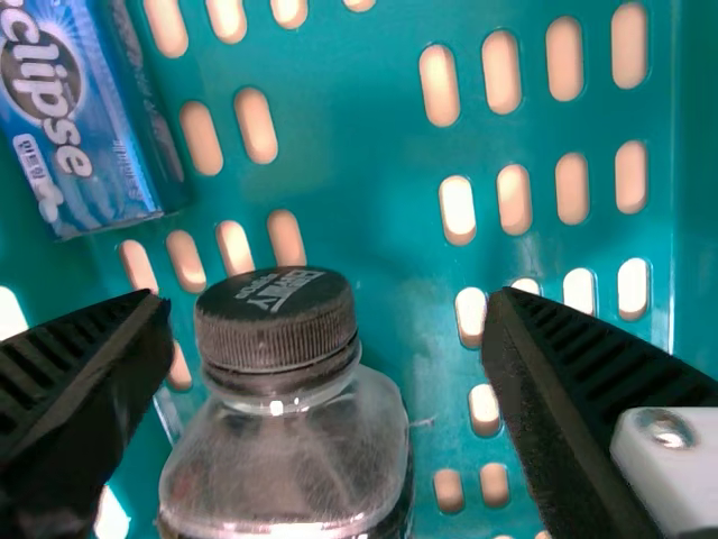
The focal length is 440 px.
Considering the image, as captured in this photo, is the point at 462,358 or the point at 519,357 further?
the point at 462,358

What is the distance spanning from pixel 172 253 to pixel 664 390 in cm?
13.9

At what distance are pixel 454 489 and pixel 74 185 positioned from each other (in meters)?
0.168

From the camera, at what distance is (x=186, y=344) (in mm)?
158

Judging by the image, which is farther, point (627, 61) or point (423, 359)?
point (423, 359)

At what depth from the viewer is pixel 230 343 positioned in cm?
10.0

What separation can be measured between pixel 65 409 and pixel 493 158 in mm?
122

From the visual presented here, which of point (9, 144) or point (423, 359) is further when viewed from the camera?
point (423, 359)

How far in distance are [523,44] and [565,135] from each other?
2.9 centimetres

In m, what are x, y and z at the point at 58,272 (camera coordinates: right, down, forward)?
(-0.092, 0.003, 0.133)

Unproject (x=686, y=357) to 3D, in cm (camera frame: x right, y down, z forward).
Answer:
(11.0, 3.2, 14.5)

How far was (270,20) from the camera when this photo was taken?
0.408 feet

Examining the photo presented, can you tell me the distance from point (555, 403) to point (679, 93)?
0.343 ft

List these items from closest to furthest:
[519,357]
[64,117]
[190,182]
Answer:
1. [519,357]
2. [64,117]
3. [190,182]

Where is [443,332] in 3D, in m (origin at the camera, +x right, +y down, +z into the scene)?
(0.029, 0.024, 0.151)

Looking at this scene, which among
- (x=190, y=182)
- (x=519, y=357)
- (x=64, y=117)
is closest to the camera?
(x=519, y=357)

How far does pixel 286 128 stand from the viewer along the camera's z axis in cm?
13.3

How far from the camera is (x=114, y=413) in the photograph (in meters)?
0.086

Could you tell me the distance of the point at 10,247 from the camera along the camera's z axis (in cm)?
12.0

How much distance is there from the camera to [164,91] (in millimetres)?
130

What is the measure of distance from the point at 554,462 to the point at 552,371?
16 millimetres

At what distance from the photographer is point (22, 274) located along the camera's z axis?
12.3cm

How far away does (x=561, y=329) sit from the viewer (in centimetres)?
9.6
